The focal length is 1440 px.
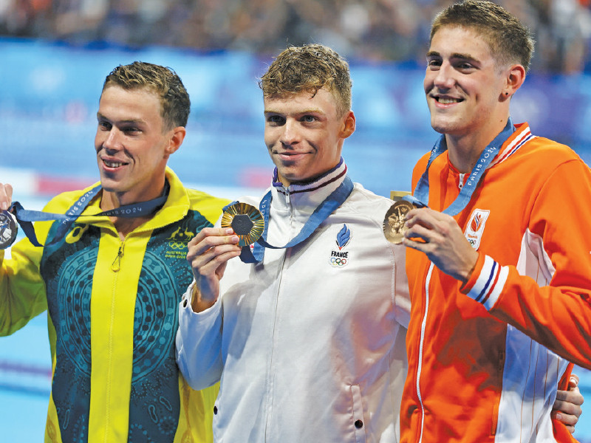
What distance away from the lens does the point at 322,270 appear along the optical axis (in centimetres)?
460

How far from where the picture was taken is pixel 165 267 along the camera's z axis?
5395mm

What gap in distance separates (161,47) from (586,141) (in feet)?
24.8

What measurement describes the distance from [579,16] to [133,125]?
51.6 ft

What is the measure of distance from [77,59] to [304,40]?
3772 mm

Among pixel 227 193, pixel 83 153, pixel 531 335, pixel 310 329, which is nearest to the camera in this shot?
pixel 531 335

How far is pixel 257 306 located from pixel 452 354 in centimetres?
81

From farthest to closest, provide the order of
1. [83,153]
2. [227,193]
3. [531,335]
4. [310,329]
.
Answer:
[83,153] → [227,193] → [310,329] → [531,335]

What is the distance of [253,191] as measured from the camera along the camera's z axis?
1705 cm

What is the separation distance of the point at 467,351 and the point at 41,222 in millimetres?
2313

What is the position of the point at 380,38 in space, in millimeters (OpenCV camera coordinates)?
(1284, -2752, 21734)

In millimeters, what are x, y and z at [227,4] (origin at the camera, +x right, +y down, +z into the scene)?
(-1101, -3533, 23531)

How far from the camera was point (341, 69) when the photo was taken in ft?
15.6

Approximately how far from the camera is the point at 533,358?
3.99 meters

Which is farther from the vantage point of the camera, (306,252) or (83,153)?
(83,153)

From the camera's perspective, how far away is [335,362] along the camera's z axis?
4.48m

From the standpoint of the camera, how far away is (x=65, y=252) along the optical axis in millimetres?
5551

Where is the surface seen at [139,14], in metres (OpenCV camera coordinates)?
(-2.55, -3.39, 23.64)

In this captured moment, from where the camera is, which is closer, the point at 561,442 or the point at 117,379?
the point at 561,442

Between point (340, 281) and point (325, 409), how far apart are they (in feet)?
1.32

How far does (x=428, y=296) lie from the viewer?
168 inches

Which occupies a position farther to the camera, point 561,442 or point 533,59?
point 533,59

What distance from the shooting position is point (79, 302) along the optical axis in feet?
17.4
